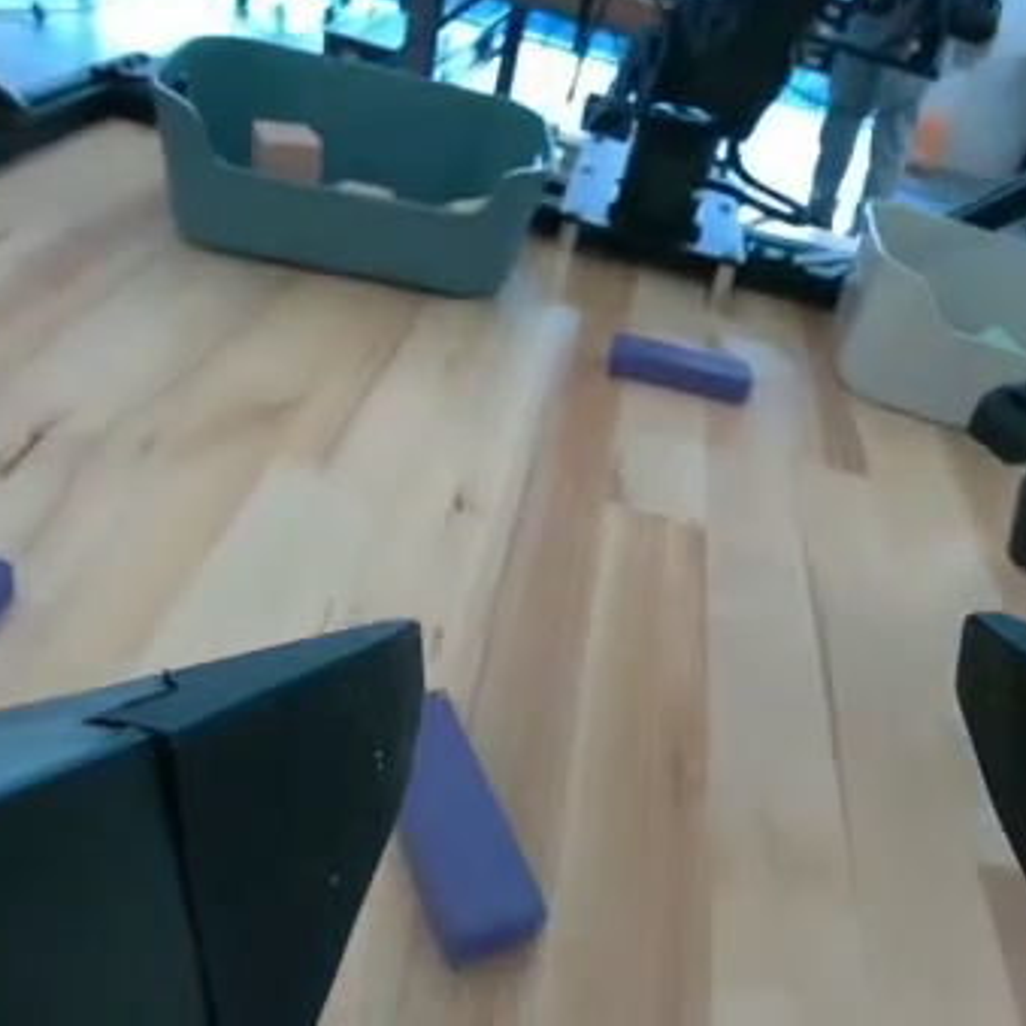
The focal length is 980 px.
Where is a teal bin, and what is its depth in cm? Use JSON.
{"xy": [425, 137], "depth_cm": 59.8}
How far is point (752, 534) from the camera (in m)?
0.423
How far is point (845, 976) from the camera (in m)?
0.259
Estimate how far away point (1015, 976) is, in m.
0.273
